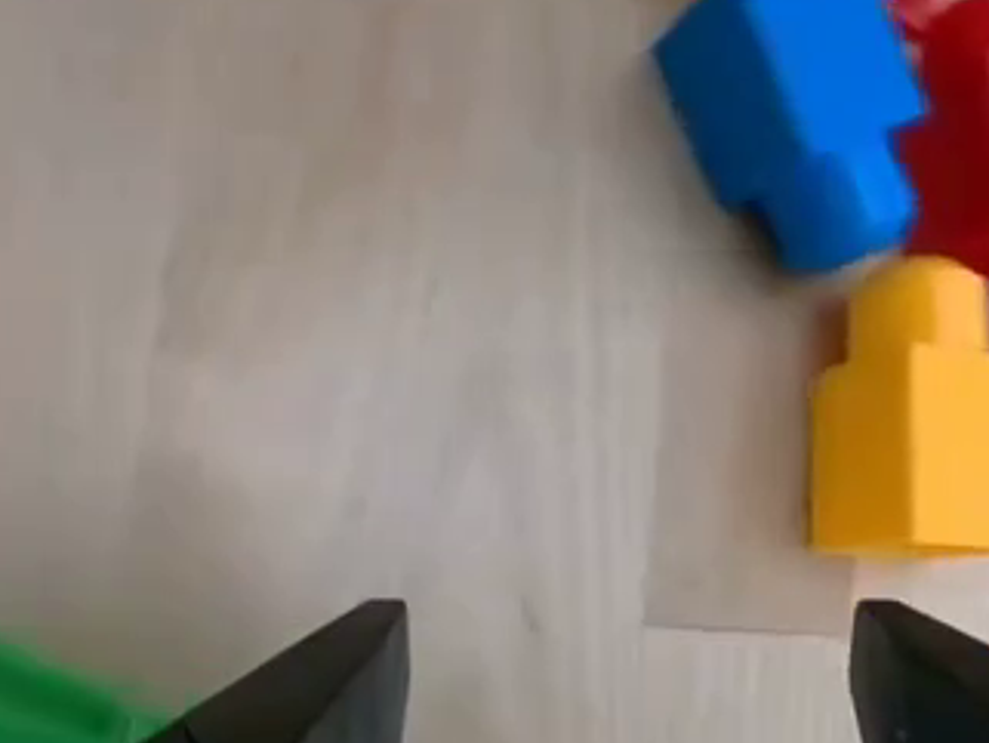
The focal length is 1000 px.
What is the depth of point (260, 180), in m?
0.174
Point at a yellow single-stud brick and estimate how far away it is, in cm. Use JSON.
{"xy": [922, 408], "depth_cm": 18.1}
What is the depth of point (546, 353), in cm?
18.9
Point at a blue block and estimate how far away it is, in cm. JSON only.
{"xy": [781, 57], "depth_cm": 18.0}
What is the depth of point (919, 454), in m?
0.180
